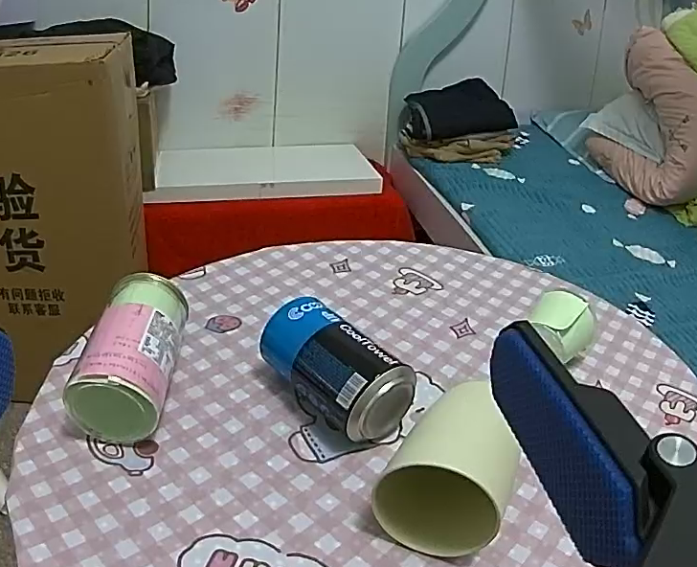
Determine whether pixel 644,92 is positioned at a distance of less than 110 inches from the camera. yes
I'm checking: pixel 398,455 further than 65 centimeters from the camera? no
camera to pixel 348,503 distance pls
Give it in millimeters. 379 millimeters
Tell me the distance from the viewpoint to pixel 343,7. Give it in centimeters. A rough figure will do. 168 centimeters
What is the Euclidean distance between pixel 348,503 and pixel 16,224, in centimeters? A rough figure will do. 99 centimeters
